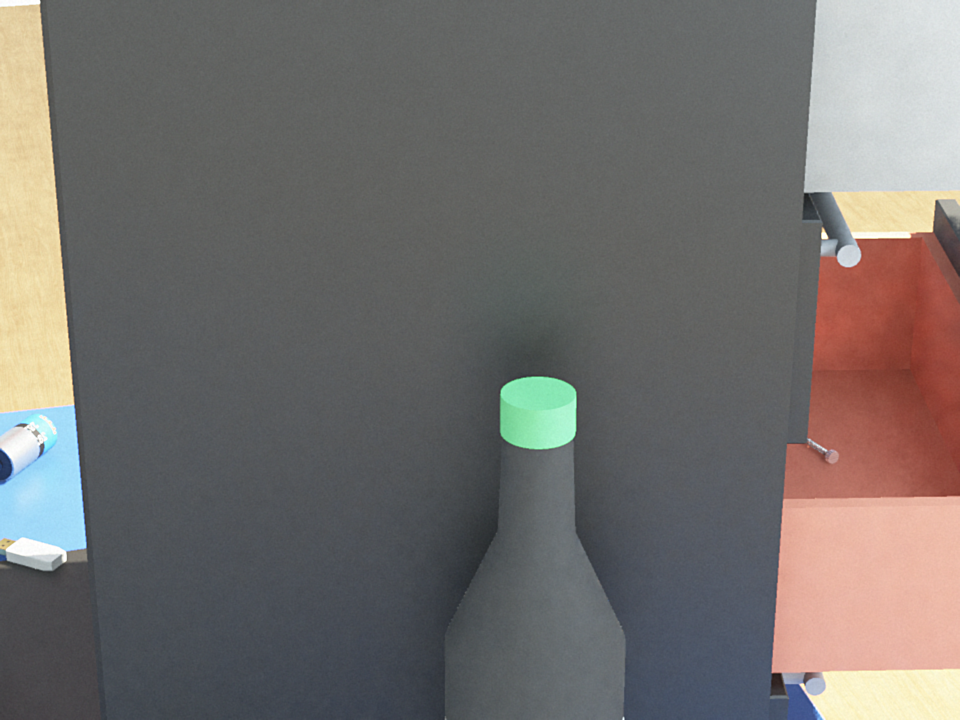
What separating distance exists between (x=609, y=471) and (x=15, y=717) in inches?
16.73

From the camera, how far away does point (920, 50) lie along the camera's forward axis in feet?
2.948

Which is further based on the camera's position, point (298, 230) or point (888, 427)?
point (888, 427)

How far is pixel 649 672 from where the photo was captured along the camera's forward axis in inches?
39.43

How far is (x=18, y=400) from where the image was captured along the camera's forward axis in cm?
356.1

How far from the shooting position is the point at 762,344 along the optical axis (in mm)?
934

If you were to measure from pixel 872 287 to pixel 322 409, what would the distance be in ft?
1.490

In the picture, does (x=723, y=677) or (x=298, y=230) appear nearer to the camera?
(x=298, y=230)

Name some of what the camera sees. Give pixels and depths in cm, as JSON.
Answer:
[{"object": "bolt", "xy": [829, 454], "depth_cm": 119.7}]

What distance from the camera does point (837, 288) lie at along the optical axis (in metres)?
1.283

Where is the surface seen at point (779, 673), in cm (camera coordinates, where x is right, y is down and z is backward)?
(14.0, 14.6, -104.5)

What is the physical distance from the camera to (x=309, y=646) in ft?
3.248

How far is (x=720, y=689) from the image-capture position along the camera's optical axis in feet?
3.303

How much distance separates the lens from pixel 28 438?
4.792ft

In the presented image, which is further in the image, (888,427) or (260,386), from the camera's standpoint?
(888,427)

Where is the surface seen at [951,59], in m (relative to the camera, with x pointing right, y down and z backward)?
(0.189, -0.121, -0.901)

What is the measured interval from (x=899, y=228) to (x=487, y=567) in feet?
11.190

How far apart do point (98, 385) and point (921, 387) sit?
536mm
